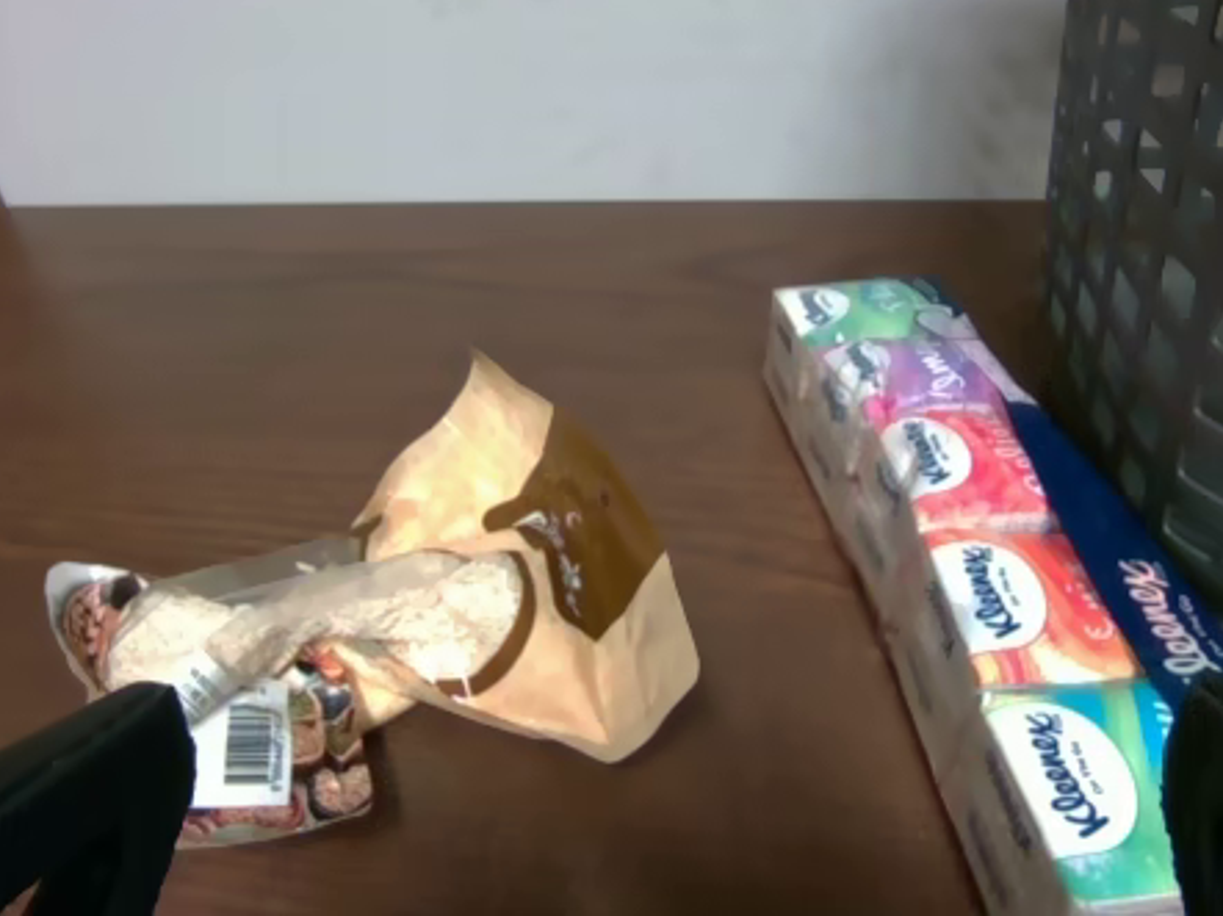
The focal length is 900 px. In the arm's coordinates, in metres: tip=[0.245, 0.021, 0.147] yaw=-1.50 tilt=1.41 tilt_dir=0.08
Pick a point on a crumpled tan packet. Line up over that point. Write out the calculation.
Crumpled tan packet: at (416, 610)
Going straight down, the gripper lands: below the image
Gap right in the image ≈ -0.066 m
Gap up in the image ≈ 0.133 m
Image right, in the arm's axes = (cos(yaw), sin(yaw)) = (cos(-1.50), sin(-1.50)) = (0.071, -0.997)
Image up, in the arm's axes = (-sin(yaw), cos(yaw)) = (0.997, 0.071)
Move = gap right × image right + gap up × image up = -0.066 × (0.071, -0.997) + 0.133 × (0.997, 0.071) = (0.128, 0.075) m
Goal = tip + move = (0.245, 0.021) + (0.128, 0.075) = (0.373, 0.096) m
Length of the move = √(0.128² + 0.075²) = 0.148 m
Already lined up (within 0.02 m)? 0.148 ≥ 0.02, so no
